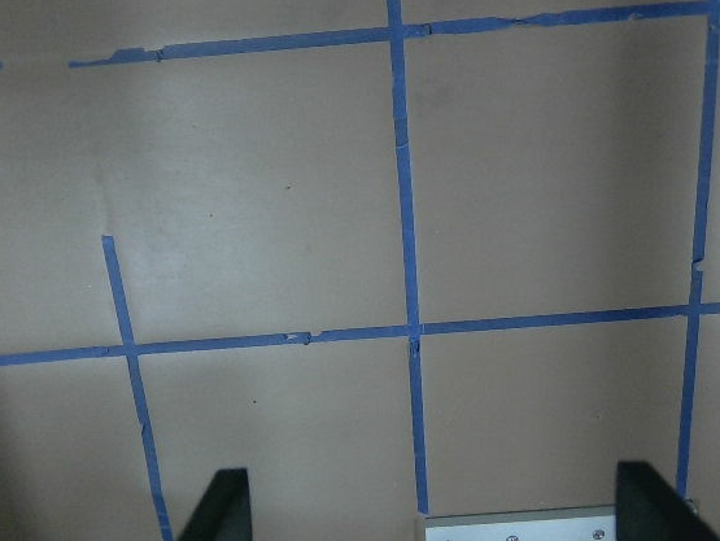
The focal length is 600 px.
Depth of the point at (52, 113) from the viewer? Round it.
48 centimeters.
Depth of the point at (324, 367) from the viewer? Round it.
53 centimeters.
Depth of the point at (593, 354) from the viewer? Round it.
52 centimeters.
